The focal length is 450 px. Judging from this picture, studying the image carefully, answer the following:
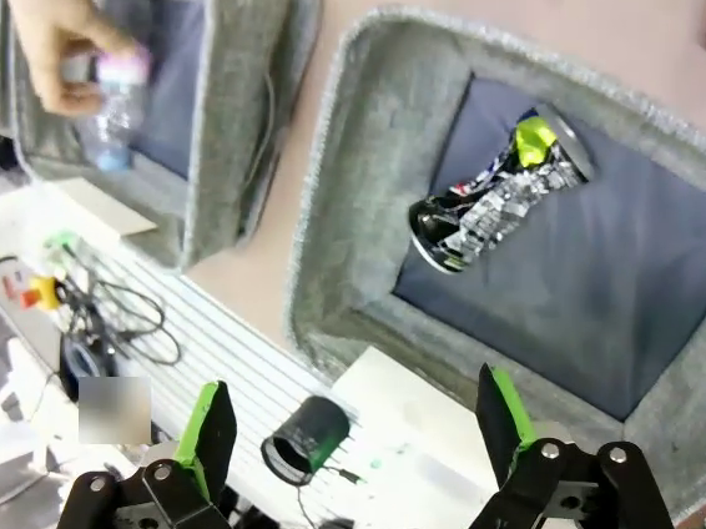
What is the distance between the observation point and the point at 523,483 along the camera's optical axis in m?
0.084

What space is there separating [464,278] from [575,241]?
3.10 inches

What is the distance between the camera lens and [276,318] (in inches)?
15.55

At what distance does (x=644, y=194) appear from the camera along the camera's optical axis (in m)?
0.227

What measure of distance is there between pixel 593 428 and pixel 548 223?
0.474 ft

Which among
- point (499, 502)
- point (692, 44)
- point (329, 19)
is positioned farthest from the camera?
point (329, 19)

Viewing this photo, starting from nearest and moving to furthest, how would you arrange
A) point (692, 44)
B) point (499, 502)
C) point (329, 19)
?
point (499, 502) → point (692, 44) → point (329, 19)

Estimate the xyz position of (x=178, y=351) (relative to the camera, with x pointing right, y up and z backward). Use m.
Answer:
(-0.268, -0.132, -0.654)

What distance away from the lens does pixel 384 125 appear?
0.249 metres

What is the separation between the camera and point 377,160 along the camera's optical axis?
0.858 feet

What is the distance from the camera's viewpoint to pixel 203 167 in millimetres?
258

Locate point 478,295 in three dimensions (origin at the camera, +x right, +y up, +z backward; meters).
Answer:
(0.084, -0.020, -0.297)

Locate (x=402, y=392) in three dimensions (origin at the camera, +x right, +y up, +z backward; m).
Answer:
(0.031, -0.080, -0.276)

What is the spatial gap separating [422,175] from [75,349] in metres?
0.820

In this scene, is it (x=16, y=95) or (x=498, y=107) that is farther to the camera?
(x=16, y=95)

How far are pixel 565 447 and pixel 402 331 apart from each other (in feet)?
0.728

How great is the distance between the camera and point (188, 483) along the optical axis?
89mm

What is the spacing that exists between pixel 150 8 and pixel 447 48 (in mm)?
267

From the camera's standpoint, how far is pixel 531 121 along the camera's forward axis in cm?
23.4

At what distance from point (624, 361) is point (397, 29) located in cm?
24.5

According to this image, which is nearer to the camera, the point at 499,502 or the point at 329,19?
the point at 499,502

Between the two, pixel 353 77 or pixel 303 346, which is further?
pixel 303 346

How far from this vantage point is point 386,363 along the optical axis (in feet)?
0.959
